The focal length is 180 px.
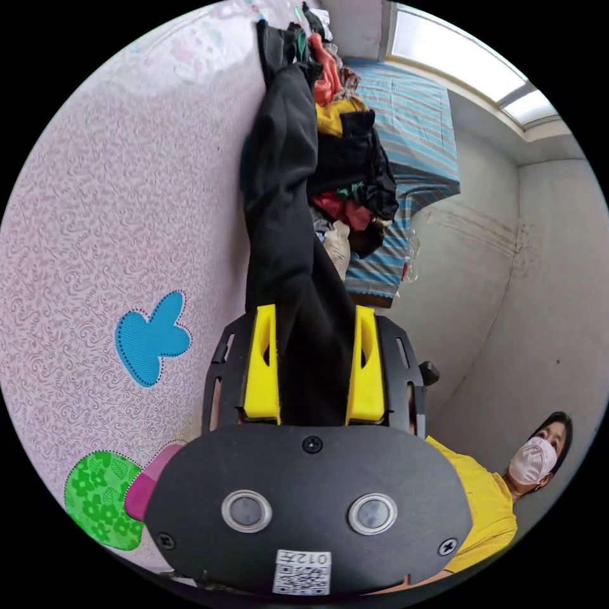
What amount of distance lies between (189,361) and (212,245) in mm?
156

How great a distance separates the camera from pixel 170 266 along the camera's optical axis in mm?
150

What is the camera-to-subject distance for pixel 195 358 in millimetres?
203

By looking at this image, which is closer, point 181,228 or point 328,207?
point 181,228

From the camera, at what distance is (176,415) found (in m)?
0.160

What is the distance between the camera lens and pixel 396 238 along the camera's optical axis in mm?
1130

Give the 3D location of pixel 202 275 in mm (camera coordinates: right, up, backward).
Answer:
(-135, 44, -203)

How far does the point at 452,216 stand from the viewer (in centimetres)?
136.5

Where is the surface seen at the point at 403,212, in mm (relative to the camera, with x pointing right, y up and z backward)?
(683, 694, -1049)

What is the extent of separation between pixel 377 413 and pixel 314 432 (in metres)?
0.028

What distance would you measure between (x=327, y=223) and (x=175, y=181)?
2.254 ft

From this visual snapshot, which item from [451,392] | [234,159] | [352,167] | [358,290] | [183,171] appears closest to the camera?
[183,171]

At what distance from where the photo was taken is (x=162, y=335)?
14.7cm

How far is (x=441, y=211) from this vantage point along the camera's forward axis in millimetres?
1387

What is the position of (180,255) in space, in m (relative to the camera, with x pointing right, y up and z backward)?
(-0.139, 0.059, -0.160)

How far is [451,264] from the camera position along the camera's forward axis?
1.532 meters

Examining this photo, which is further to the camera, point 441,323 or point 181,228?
point 441,323

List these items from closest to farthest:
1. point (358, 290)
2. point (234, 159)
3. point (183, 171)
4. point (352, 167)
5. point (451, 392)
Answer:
1. point (183, 171)
2. point (234, 159)
3. point (352, 167)
4. point (358, 290)
5. point (451, 392)

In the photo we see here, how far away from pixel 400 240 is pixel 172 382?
4.595 feet

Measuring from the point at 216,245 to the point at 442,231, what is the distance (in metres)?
2.116

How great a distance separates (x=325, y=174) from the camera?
1.902 ft

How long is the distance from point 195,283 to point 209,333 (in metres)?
0.078
